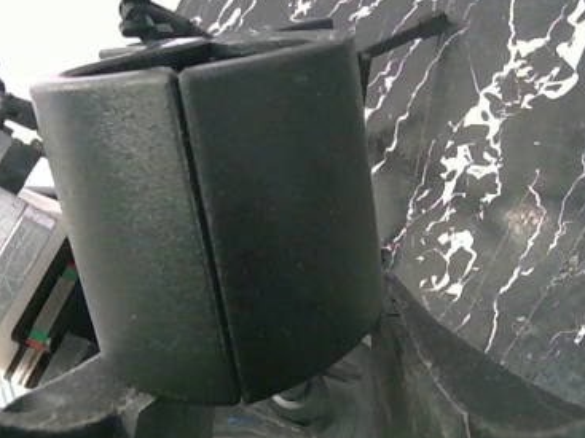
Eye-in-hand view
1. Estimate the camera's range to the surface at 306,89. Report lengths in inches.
3.3 in
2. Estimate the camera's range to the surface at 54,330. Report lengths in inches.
9.0 in
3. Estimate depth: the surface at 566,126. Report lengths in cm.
35.1 cm
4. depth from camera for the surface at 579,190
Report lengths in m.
0.336 m
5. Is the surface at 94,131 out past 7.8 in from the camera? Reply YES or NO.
NO
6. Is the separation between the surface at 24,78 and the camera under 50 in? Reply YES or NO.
YES
